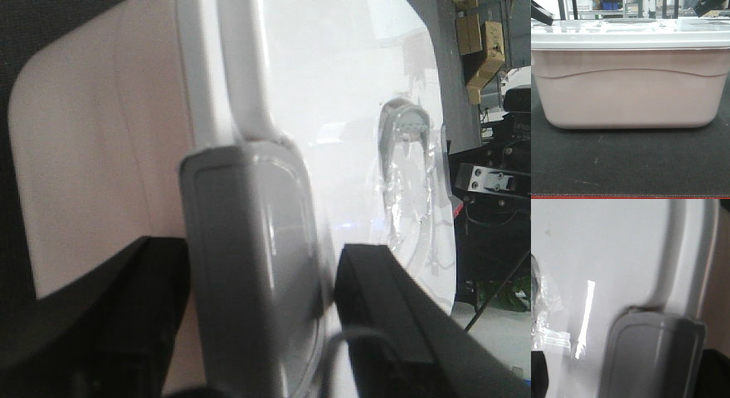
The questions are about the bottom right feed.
[request] Could you estimate how far the surface at (669,237) is from the camera in meters? Leave out the unit.
[reply] 0.086
[request] Give me the depth of the grey latch @ (652,369). Use meters. Leave out the unit.
[reply] 0.079
[request] Quick one: depth of the surface at (704,275) in meters? Leave out the unit.
[reply] 0.086
[request] depth of the surface at (544,229)
Use meters. Leave out the unit.
[reply] 0.155
[request] From the camera, how far is the surface at (705,332) in meters? Leave out the unit.
[reply] 0.078
[request] Range to the surface at (642,370) in meters? Leave out the unit.
[reply] 0.082
